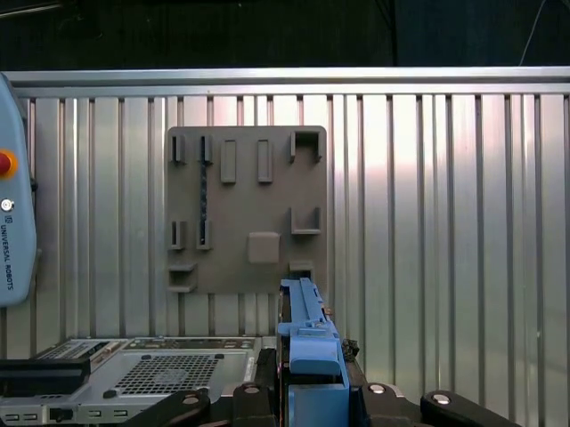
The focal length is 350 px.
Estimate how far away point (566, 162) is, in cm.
46.5
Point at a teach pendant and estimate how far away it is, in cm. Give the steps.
Pixel: (13, 231)
Edge pixels: (18, 103), (18, 303)
Apparent size = 303 - 103 = 200 px
Actual size ~ 24.7 cm
Depth = focal length * actual size / apparent size = 350 * 24.7 / 200 = 43.2 cm
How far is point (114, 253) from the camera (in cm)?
46.2
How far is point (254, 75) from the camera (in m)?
0.463
